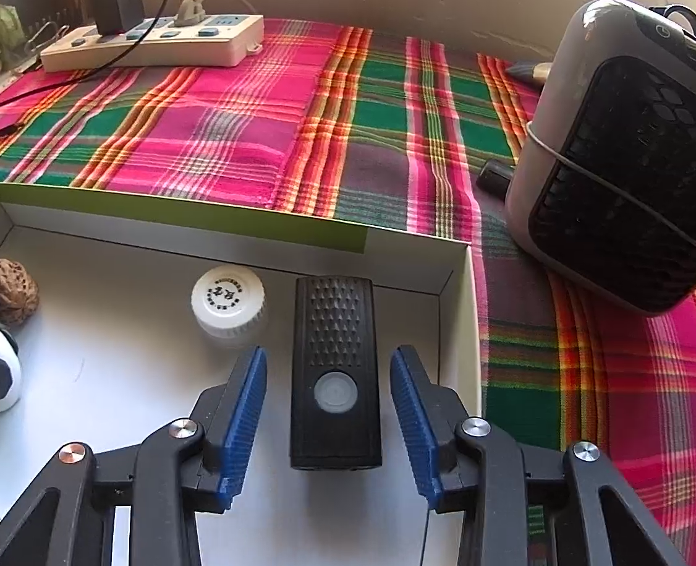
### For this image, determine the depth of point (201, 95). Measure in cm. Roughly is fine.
Depth: 24 centimetres.

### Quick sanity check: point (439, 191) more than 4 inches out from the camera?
Yes

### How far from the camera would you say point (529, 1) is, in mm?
I'd say 310 millimetres.

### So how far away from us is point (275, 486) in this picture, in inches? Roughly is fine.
Roughly 4 inches.

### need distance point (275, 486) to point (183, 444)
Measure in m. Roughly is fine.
Looks like 0.05 metres.

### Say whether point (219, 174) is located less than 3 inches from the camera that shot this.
No

